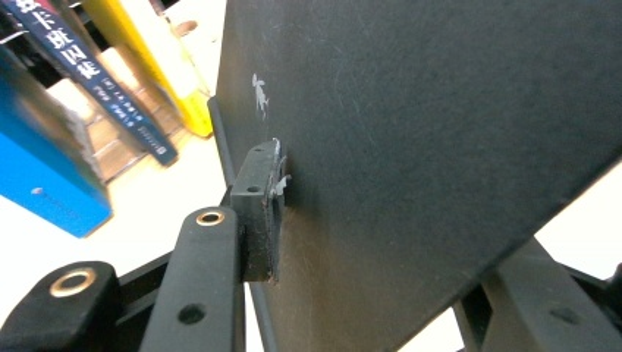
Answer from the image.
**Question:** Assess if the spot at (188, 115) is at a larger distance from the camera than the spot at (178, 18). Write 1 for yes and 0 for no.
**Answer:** 0

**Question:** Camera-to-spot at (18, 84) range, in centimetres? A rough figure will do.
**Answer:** 24 centimeters.

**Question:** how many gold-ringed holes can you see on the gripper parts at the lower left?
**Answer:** two of them

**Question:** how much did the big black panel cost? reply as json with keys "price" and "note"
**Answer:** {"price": null, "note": "can't tell the price from the photo"}

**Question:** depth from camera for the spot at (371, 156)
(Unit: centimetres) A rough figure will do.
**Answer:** 7 centimeters.

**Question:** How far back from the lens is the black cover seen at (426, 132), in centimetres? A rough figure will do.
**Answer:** 5 centimeters.

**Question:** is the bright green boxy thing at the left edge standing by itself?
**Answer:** it's bright blue, not green

